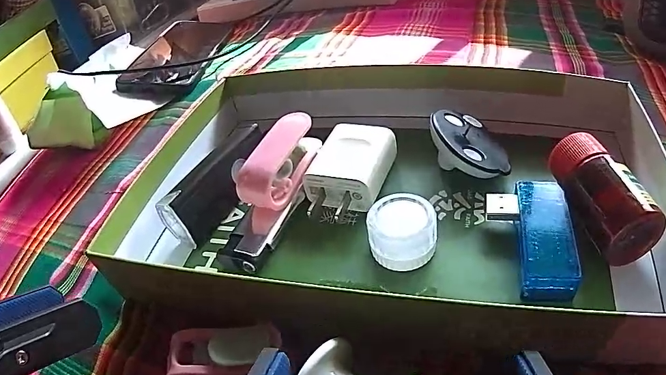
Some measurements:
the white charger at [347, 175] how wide 3.4 cm.
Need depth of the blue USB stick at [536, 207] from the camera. 16.6 cm.
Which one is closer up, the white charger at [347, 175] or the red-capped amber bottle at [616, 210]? The red-capped amber bottle.
